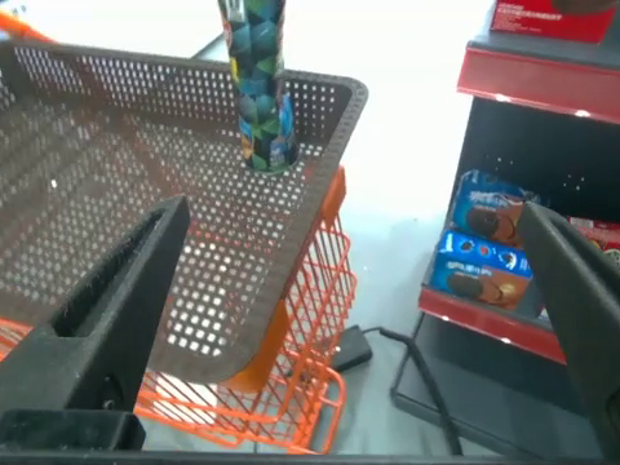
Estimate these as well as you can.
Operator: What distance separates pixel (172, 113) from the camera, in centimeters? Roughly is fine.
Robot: Roughly 56 centimeters from the viewpoint.
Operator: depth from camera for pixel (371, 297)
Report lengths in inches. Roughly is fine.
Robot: About 45 inches from the camera.
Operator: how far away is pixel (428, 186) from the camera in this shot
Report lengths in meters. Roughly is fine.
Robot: Close to 1.37 meters.
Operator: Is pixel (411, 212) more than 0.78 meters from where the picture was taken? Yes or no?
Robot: Yes.
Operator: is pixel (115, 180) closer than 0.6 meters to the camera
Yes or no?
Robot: Yes.
